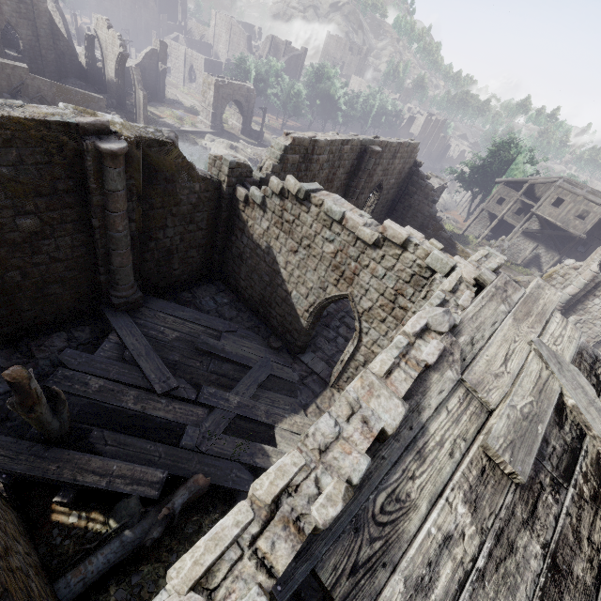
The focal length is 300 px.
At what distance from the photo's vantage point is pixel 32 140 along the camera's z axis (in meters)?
7.06

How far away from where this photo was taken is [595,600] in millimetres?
3723

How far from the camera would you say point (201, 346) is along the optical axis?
11.1 m

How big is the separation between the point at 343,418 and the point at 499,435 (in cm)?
255

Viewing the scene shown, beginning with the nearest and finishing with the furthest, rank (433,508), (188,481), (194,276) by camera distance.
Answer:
1. (433,508)
2. (188,481)
3. (194,276)

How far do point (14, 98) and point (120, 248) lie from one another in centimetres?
3054

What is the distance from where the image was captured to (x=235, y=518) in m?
2.60

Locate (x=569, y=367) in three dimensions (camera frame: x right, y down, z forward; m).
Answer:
(5.06, 1.26, 5.65)

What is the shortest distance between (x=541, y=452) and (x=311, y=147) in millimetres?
14056

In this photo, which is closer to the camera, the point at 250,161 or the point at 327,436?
the point at 327,436

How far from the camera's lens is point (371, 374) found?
4250 millimetres

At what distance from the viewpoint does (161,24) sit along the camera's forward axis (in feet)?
233

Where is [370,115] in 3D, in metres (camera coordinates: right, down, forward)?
(18.41, -48.55, 79.06)

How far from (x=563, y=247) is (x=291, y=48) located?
7416cm

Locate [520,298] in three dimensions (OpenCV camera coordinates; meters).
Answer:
(4.92, -0.05, 6.72)

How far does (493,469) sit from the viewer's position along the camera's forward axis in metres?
4.32

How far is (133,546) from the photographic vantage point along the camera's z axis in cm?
654

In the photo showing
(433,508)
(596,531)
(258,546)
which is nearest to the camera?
(258,546)

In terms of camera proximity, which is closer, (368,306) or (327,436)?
(327,436)

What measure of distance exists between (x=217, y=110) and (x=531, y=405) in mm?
48738

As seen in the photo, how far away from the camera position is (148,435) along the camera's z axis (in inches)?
329

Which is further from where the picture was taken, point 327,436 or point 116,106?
point 116,106

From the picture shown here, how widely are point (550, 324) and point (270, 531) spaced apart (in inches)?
275
